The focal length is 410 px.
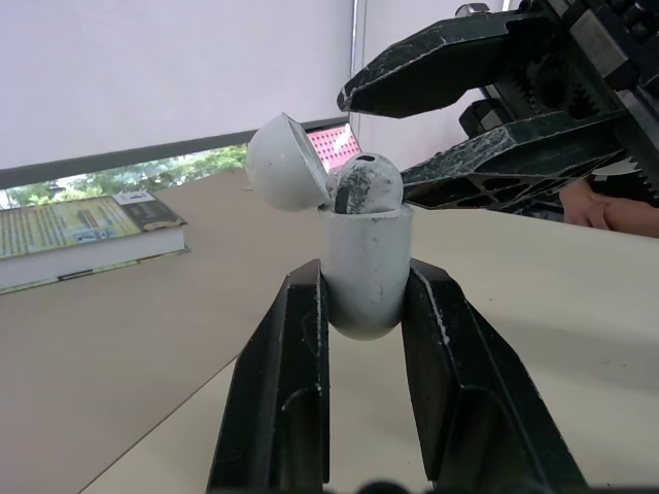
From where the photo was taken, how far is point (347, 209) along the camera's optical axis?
0.259 feet

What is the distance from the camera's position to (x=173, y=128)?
0.797m

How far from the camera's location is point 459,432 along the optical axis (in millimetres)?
63

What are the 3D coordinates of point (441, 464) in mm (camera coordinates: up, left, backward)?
(-37, -18, -68)

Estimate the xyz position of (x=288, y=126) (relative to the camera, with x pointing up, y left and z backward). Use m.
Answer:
(0.025, 0.009, -0.080)

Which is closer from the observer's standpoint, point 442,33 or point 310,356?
point 310,356

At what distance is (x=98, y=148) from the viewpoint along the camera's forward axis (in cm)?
70.2

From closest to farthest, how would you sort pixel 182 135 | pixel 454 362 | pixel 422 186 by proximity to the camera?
pixel 454 362
pixel 422 186
pixel 182 135

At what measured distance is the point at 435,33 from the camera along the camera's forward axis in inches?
4.21

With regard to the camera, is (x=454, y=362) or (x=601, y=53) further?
(x=601, y=53)

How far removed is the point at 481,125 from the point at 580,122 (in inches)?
1.95

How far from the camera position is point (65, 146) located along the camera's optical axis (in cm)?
65.9

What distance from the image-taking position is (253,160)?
0.263 ft

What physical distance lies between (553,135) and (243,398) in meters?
0.095

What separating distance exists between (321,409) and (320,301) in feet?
0.067

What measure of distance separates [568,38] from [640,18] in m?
0.017

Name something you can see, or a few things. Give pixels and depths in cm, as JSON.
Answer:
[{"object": "earbud case", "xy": [362, 272], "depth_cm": 7.9}]

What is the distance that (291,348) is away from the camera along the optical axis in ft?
0.211
